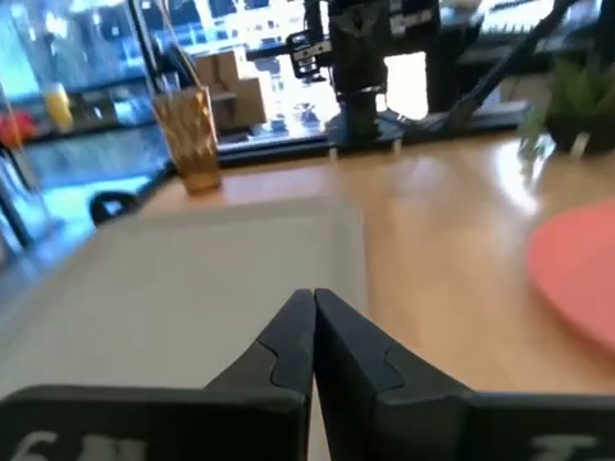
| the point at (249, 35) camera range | 324.0 cm |
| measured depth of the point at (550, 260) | 36.7 cm |
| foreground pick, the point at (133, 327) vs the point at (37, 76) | the point at (133, 327) |
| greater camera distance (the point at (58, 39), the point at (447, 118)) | the point at (58, 39) |
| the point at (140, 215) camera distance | 63.0 cm |
